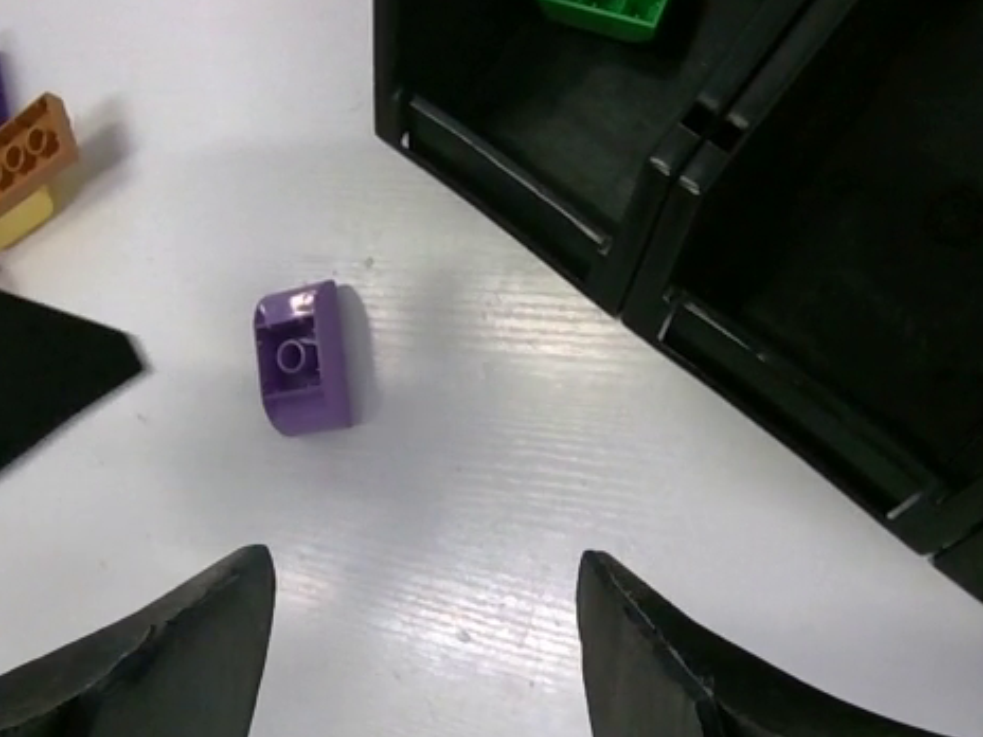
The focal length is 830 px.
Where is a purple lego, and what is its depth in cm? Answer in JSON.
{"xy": [299, 339], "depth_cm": 34.7}
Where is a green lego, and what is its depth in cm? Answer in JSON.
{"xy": [615, 1], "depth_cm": 29.0}
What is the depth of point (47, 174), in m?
0.382
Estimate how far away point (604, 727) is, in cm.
12.1
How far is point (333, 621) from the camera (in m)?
0.362
